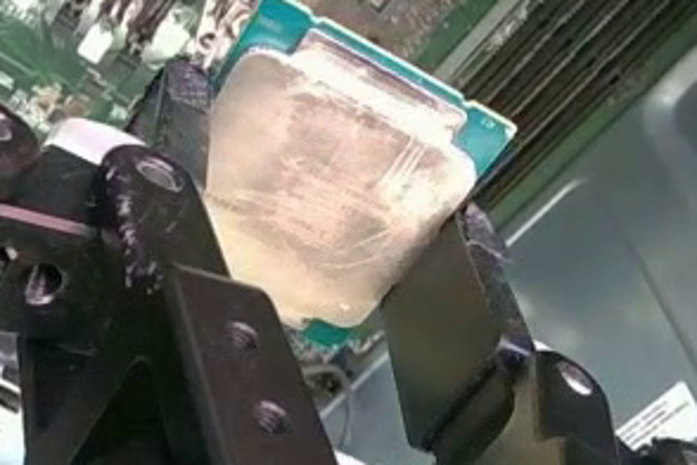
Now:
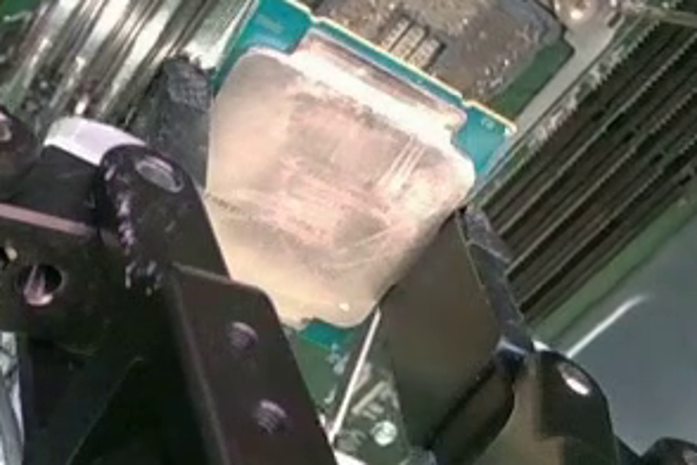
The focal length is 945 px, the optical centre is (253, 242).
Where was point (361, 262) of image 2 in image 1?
moved
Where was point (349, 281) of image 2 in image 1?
moved
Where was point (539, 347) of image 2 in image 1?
on the gripper
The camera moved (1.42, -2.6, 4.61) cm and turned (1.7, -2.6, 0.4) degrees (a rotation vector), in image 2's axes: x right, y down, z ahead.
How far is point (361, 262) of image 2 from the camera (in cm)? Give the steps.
In image 1: it moved, so can't triangulate
Estimated depth ≈ 15.4 cm
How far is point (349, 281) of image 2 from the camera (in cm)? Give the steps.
In image 1: it moved, so can't triangulate
Estimated depth ≈ 15.5 cm
